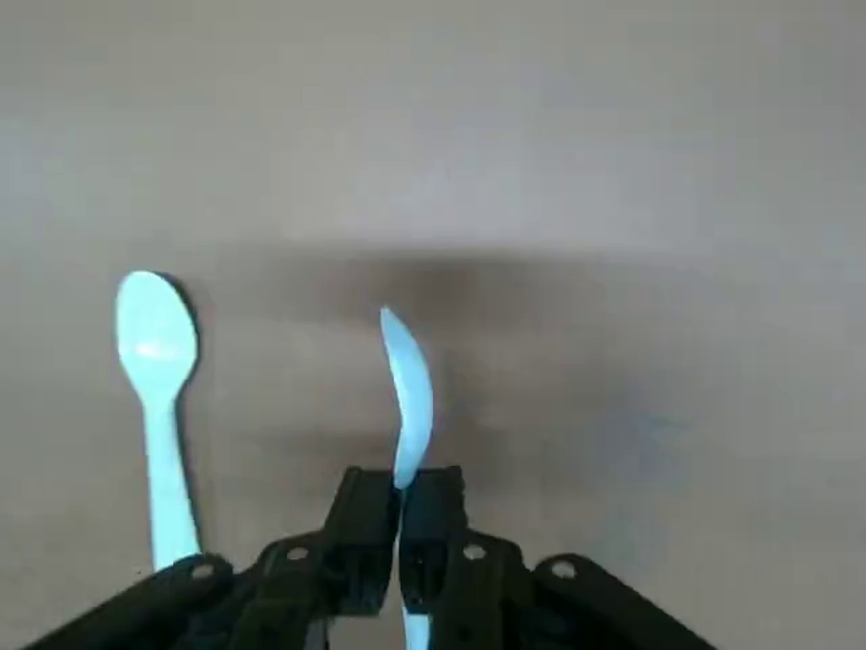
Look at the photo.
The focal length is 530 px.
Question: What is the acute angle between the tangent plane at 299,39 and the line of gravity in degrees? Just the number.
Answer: 90

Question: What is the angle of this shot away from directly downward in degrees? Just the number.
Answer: 10

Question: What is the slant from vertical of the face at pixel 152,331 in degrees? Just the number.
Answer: 87

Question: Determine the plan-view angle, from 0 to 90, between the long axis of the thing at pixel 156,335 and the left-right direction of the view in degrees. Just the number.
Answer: 86

